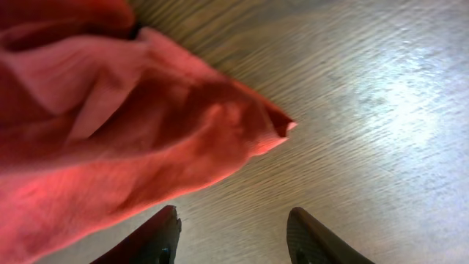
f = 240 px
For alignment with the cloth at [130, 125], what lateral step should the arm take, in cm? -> The TCP must translate sideways to align with the cloth at [130, 125], by 4.5 cm left.
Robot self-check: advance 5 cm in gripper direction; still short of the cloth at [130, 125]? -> no
